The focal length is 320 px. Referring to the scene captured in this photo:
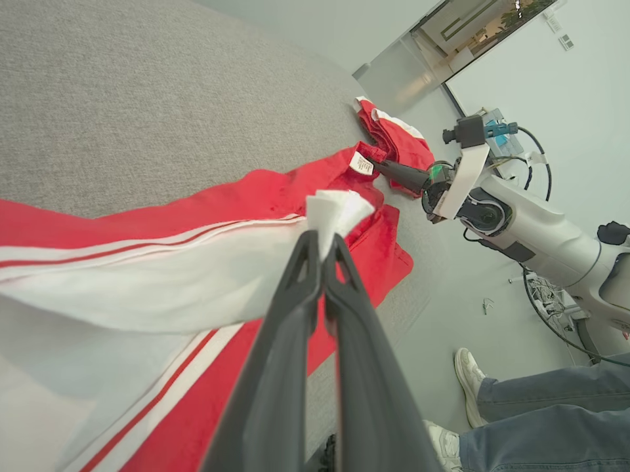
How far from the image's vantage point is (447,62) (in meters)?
3.559

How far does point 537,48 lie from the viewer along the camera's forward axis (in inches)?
104.84

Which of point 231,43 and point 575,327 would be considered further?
point 575,327

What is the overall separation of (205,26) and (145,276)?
299 mm

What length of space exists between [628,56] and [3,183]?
373.5 centimetres

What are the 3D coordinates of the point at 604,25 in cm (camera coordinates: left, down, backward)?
(-231.9, -168.5, -241.0)

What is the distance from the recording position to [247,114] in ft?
1.012

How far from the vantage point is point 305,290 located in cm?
8.1

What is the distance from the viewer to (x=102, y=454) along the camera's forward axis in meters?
0.137

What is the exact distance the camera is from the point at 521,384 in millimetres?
939

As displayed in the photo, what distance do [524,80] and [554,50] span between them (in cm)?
31.0

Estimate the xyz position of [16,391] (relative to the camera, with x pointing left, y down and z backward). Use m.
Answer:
(0.127, 0.066, -0.127)

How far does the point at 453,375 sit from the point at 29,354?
1194mm

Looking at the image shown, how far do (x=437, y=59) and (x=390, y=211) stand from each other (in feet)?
12.816

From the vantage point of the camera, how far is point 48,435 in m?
0.130

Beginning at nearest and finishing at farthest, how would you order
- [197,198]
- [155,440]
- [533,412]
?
[155,440] → [197,198] → [533,412]

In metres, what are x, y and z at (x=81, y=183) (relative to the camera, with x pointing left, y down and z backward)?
(0.135, -0.030, -0.176)

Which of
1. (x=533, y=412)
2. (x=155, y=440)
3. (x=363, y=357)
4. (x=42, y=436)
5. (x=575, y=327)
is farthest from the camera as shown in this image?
(x=575, y=327)

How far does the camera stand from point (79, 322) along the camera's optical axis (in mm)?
155

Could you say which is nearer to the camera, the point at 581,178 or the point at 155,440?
the point at 155,440

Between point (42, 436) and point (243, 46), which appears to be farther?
point (243, 46)

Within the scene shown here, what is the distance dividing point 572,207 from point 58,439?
360.5cm

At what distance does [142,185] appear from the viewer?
20.2 cm
